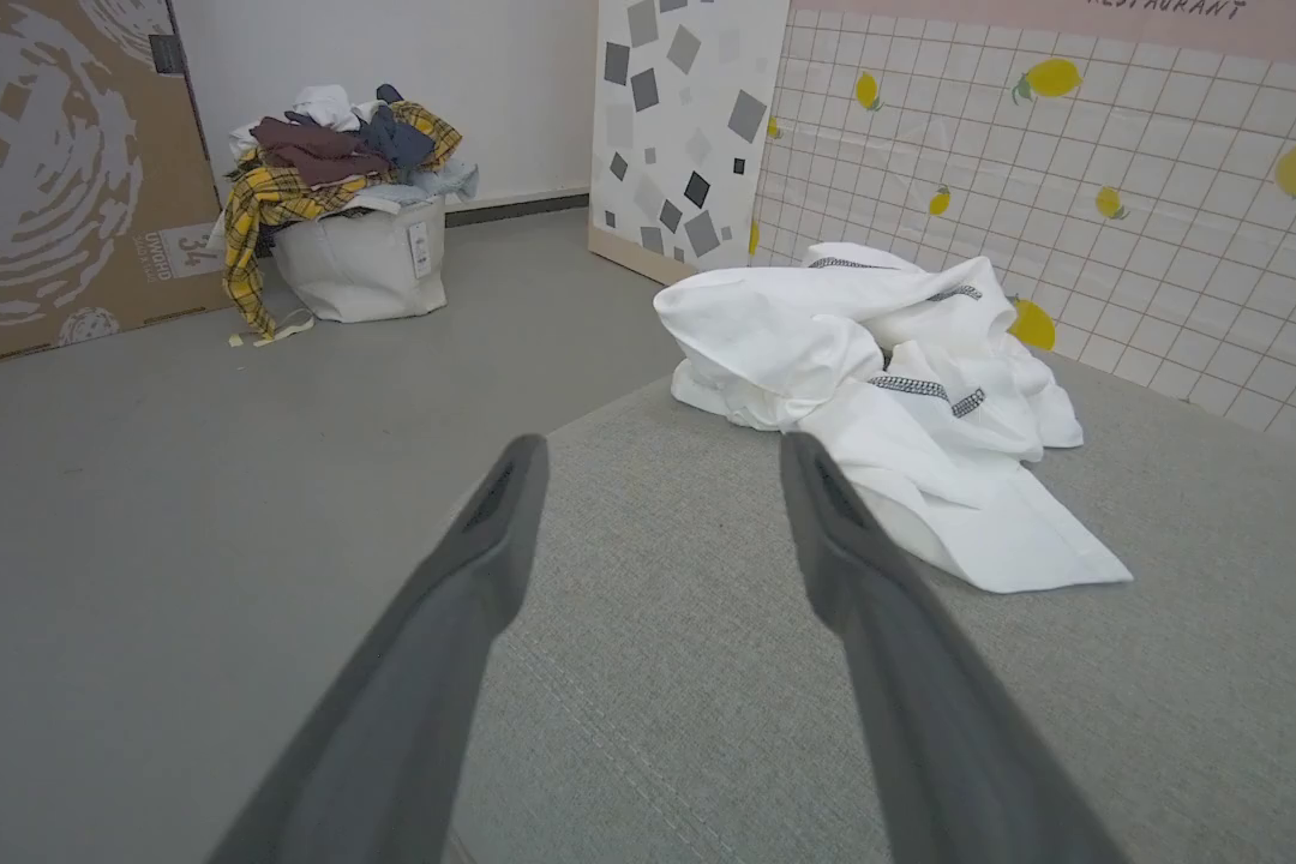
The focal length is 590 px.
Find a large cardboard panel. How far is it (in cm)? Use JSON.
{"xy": [17, 179], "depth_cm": 95.9}
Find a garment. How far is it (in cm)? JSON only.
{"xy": [895, 396], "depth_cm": 32.7}
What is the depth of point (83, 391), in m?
1.04
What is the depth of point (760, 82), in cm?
114.2
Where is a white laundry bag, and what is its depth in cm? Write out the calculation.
Position in the image: (361, 258)
Edge pixels: (285, 281), (442, 254)
Size in pixels = sqrt((442 - 285)^2 + (281 - 254)^2) = 159 px
True size ≈ 33.2 cm
Distance from the camera = focal length * true size / size in pixels = 590 * 33.2 / 159 = 123.2 cm
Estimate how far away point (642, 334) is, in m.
1.33
